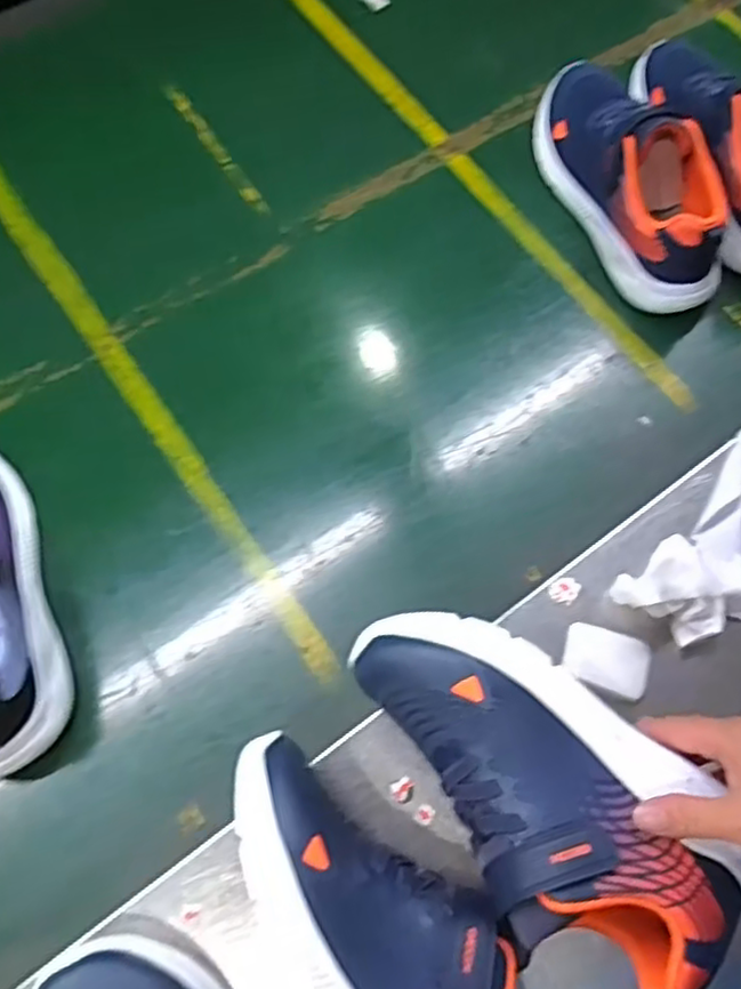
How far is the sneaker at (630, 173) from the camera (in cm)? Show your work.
Edges: (559, 70), (711, 298)
Physical size across the view ~ 23.0 cm
Size in pixels = sqrt((711 - 559)**2 + (298 - 70)**2) = 274 px
Focal length ~ 760 px
Distance = focal length * physical size / size in pixels = 760 * 23.0 / 274 = 63.8 cm
